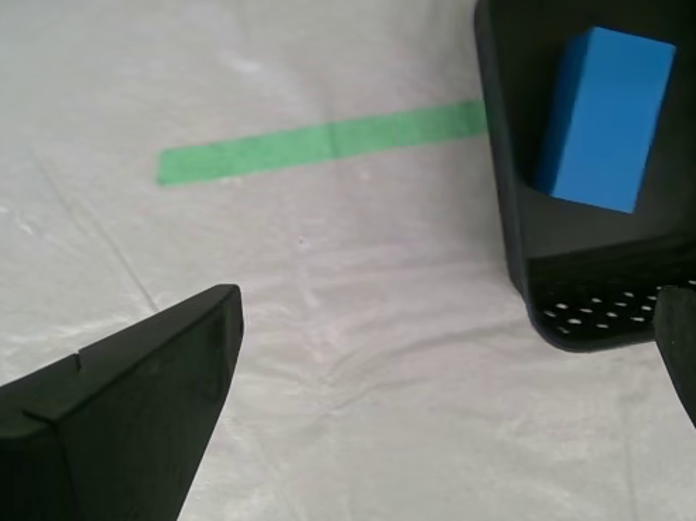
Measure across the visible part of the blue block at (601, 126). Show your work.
Physical size ≈ 7.9 cm
Endpoints: (582, 202), (624, 35)
Size in the image = √((624 - 582)² + (202 - 35)²) = 172 px
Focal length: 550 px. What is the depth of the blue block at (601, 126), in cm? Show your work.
Distance = focal length · physical size / size in the image = 550 · 7.9 / 172 = 25.3 cm
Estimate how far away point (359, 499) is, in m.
0.325
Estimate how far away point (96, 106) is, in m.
0.287
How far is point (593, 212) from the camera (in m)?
0.307
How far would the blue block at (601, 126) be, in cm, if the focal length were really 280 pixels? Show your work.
Distance = focal length · physical size / size in the image = 280 · 7.9 / 172 = 12.9 cm
